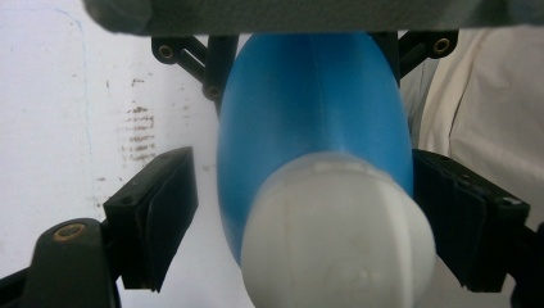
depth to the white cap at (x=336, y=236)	42 mm
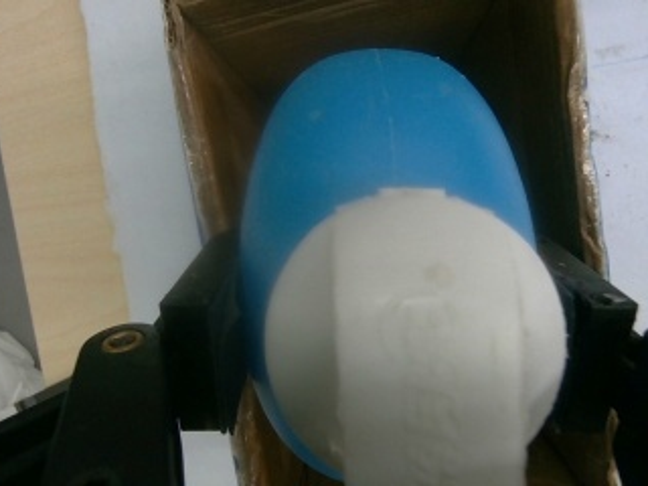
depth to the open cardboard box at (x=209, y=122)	122 mm
